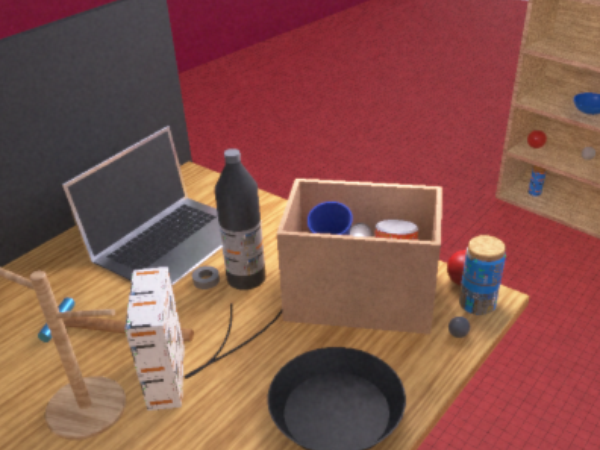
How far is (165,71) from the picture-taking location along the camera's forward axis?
1.770 m

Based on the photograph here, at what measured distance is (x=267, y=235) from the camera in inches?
63.83

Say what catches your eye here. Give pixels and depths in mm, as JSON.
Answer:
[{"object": "can", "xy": [396, 229], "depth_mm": 1316}, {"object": "laptop", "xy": [143, 212], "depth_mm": 1640}, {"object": "bottle", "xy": [240, 225], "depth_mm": 1358}]

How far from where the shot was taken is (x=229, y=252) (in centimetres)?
140.5

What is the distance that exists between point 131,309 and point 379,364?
0.451 metres

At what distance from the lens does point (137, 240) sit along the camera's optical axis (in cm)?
160.4

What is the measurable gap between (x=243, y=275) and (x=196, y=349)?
0.662 ft

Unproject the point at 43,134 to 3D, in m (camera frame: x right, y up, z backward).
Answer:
(-0.579, 0.203, -1.540)

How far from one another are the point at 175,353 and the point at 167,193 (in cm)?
61.2

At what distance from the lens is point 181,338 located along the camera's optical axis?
1282 mm

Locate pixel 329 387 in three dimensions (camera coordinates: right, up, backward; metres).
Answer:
(0.054, -0.298, -1.207)

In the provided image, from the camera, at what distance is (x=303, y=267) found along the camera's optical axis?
4.188 feet

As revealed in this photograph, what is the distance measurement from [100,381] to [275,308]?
378 mm

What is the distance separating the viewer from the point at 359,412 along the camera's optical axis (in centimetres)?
115.5

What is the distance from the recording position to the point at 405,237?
1.307 metres
